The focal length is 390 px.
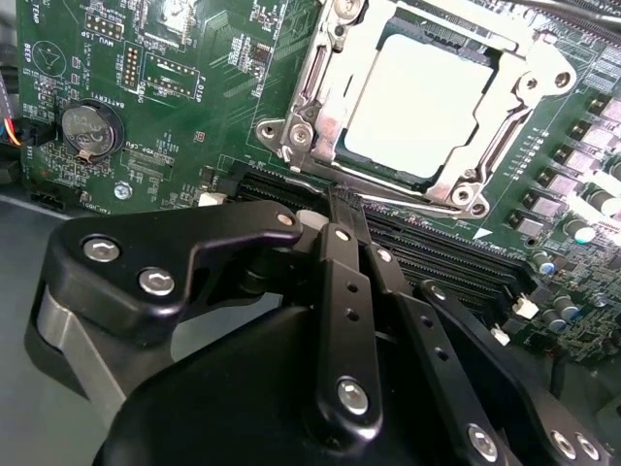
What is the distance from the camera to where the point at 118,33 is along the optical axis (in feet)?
0.44

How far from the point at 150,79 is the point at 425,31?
3.93 inches

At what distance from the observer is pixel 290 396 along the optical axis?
0.223 feet

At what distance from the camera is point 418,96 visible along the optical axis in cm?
13.4

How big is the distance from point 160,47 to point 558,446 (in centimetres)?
16.3

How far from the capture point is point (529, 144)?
0.15 metres

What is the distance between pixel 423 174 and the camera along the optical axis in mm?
149

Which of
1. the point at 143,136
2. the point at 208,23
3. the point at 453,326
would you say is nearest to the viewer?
the point at 453,326

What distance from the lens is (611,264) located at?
0.17 meters

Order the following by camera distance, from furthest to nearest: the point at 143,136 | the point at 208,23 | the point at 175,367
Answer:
the point at 143,136
the point at 208,23
the point at 175,367

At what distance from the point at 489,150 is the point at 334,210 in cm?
6.5

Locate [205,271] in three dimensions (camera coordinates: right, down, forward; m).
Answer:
(-0.025, 0.010, 0.094)

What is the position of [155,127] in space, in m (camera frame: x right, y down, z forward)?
(-0.061, -0.041, 0.152)

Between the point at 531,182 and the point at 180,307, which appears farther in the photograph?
the point at 531,182

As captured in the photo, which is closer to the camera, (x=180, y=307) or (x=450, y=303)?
(x=180, y=307)

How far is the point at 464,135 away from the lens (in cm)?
14.2

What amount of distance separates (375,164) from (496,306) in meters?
0.09

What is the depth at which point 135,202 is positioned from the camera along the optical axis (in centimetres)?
17.0

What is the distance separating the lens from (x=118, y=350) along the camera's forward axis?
0.07 metres

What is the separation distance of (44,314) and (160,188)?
98 millimetres

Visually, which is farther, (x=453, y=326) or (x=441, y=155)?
(x=441, y=155)

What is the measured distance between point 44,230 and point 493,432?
6.77 inches

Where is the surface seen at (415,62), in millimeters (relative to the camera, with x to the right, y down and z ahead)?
(36, -56, 129)
